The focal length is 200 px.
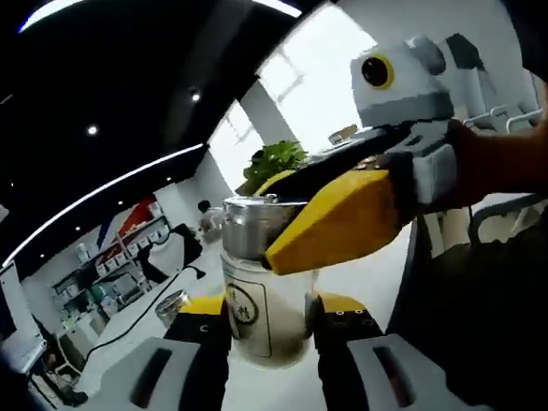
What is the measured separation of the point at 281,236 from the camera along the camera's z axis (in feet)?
0.199

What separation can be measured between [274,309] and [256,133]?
3.444m

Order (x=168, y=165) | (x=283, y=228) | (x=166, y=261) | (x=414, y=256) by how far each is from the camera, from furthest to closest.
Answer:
(x=168, y=165), (x=166, y=261), (x=414, y=256), (x=283, y=228)

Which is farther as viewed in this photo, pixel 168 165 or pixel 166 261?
pixel 168 165

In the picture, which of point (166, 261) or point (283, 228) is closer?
point (283, 228)

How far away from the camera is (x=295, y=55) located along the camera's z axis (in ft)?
6.948

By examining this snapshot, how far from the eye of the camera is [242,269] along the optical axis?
7.8cm

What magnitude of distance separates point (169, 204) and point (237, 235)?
5.534 m

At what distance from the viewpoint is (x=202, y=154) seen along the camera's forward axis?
15.726 feet

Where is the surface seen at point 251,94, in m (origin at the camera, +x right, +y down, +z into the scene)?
(-0.381, -1.855, 2.893)

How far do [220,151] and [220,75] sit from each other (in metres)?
1.911

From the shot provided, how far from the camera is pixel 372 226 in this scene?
0.187ft

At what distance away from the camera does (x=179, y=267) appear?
3.689 feet

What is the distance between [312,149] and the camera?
267.4cm

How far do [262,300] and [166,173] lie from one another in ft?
18.753

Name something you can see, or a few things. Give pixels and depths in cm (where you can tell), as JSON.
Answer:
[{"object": "seasoning bottle", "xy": [263, 297], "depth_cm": 7.7}, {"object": "white table", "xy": [108, 354]}]

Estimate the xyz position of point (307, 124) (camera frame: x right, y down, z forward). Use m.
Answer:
(0.462, -1.120, 2.556)

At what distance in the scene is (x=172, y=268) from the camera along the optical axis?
111.6cm
